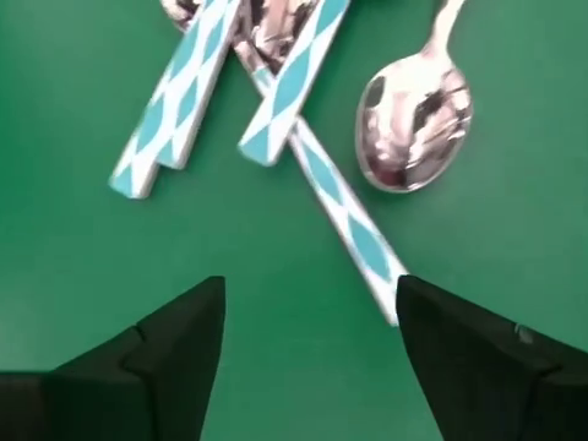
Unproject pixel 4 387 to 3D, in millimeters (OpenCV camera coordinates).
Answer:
(-26, 15, 33)

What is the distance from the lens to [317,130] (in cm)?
17.3

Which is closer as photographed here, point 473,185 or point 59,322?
point 473,185

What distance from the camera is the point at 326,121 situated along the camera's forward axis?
0.173 metres

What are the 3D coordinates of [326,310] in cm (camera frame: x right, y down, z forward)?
(1.3, 3.8, 16.8)

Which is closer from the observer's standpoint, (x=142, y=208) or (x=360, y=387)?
(x=360, y=387)

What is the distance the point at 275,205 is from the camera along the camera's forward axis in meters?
0.174

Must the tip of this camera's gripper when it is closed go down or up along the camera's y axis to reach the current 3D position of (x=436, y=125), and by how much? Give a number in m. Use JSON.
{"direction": "up", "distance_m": 0.055}

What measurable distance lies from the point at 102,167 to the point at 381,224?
136 mm

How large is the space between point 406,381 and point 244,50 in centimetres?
15.7

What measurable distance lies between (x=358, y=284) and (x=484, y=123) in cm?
8.2

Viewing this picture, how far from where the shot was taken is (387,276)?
0.160m

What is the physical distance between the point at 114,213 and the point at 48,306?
59 millimetres

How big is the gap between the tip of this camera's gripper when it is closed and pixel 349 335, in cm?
6.5

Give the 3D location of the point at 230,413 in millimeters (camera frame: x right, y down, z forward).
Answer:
(-28, 85, 172)

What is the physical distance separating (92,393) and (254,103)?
0.155m

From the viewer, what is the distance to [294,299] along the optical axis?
170mm

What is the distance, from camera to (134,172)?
0.177 metres

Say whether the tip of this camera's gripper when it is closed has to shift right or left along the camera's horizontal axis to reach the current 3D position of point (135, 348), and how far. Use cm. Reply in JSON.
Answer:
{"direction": "left", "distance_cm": 3.1}

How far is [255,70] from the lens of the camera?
0.174 metres

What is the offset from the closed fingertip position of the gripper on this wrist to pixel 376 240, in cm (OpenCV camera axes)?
(2.8, -1.2, 5.0)

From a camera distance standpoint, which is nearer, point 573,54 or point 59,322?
point 573,54

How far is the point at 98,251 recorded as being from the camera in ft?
0.617

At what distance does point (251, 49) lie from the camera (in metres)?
0.176

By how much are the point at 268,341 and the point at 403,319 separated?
8.3cm
